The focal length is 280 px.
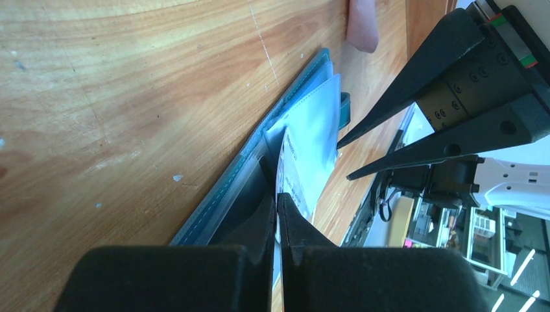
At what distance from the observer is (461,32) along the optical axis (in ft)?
0.443

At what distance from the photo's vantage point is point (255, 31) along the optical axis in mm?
124

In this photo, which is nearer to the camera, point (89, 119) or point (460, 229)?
point (89, 119)

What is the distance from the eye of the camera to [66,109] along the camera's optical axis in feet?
0.228

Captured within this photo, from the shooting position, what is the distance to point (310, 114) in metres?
0.163

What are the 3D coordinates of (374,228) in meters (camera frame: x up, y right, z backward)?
(-0.140, 0.191, -0.563)

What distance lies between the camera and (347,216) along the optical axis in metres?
0.351

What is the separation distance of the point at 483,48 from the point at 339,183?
17.4cm

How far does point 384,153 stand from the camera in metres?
0.484

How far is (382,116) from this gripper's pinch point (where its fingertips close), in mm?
95

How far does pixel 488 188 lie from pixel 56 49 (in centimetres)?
49.7

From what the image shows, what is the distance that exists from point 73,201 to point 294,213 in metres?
0.070

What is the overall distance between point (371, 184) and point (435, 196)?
0.109 m

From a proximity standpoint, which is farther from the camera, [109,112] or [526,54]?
[526,54]

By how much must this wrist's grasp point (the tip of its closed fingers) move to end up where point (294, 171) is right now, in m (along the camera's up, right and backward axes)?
(0.011, 0.009, -0.019)

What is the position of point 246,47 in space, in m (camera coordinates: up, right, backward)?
(0.049, -0.014, -0.122)

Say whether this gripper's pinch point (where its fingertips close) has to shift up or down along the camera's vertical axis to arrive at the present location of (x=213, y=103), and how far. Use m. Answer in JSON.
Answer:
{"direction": "up", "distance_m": 0.041}

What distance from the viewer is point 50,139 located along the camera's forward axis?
0.223 feet

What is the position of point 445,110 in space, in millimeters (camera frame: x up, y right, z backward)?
(33, 113, -190)

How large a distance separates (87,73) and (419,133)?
0.828m

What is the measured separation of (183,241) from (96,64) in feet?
0.231

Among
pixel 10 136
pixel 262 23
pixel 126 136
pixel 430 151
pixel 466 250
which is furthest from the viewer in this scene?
pixel 466 250

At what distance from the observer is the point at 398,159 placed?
19.0 cm

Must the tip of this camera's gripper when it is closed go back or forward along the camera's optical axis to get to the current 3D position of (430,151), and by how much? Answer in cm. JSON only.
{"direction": "forward", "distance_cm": 2.5}

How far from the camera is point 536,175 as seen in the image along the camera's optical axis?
375 millimetres

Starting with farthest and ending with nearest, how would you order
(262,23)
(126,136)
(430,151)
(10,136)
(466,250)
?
(466,250) > (430,151) > (262,23) > (126,136) > (10,136)

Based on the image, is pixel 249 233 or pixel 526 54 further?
pixel 526 54
